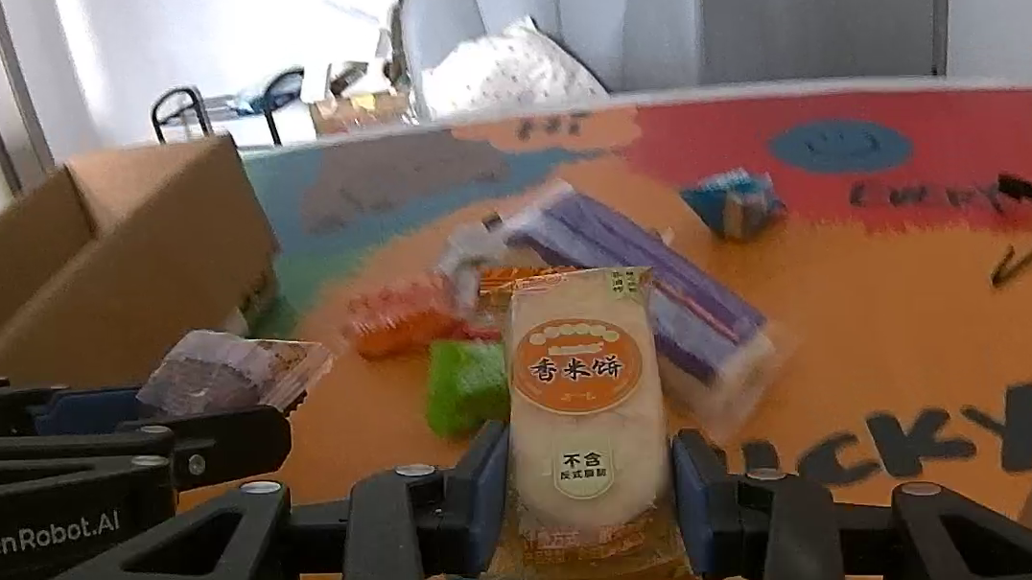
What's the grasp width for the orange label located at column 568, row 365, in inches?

0.9 inches.

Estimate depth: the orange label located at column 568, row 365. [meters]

0.131 meters.

